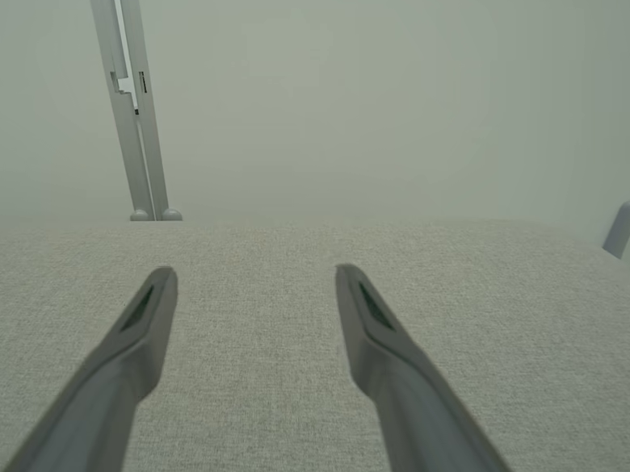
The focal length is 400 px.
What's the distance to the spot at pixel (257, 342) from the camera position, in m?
0.277

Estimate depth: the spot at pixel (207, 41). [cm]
65.6

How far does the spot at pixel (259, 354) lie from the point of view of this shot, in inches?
10.6

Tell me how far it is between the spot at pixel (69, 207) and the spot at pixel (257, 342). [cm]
68.4

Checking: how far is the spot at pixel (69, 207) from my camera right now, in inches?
29.8

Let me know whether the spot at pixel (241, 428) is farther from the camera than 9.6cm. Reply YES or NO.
YES

